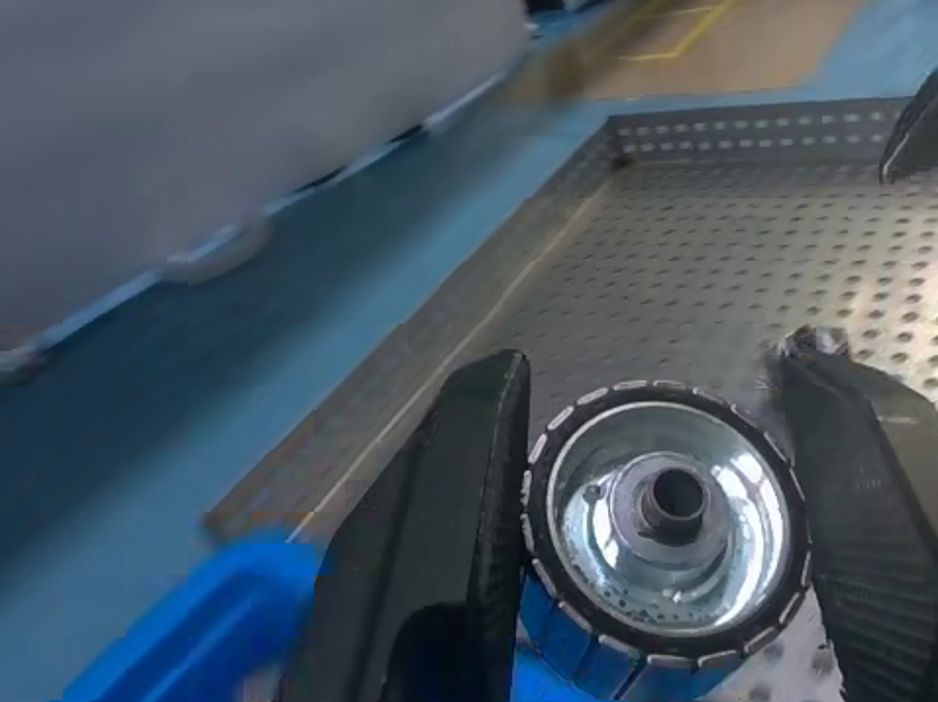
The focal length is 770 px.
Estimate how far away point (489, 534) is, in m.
0.07
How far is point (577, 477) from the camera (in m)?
0.09
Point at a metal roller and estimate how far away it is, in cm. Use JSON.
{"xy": [664, 508], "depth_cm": 8.5}
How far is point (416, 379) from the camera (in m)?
0.40
